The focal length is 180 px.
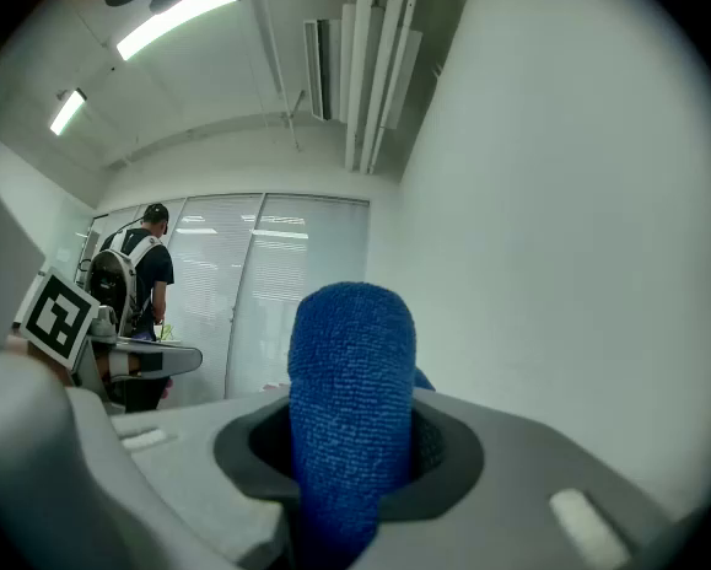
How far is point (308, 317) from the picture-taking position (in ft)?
0.246

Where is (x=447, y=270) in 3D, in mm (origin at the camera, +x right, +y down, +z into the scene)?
(410, -64, 778)

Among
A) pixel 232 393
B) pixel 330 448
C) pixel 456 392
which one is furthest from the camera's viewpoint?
pixel 232 393

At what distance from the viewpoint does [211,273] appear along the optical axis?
4.807 feet

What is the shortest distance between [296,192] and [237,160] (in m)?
1.021

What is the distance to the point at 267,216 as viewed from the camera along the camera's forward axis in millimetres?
1641

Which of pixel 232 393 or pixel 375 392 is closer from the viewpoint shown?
pixel 375 392

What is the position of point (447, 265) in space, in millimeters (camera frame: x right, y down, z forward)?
(413, -87, 784)

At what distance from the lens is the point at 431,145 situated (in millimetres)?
1009

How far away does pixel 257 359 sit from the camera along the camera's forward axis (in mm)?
1351

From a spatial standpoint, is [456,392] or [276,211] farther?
[276,211]

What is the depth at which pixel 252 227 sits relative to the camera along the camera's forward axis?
1.595m

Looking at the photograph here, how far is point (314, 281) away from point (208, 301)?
101.9 cm

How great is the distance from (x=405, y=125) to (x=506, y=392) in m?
2.502

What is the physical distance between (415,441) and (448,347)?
0.726m

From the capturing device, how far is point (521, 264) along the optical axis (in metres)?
0.392

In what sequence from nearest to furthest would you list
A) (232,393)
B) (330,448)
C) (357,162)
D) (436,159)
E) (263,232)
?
(330,448), (436,159), (232,393), (263,232), (357,162)

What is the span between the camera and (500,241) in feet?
1.556

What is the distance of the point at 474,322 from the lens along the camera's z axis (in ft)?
1.822

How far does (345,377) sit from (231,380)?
1783 millimetres

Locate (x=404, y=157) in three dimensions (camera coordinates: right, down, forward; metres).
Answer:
(0.574, -1.476, 1.888)

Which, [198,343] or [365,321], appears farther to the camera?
[198,343]

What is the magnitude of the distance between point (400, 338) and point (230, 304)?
174.6 centimetres
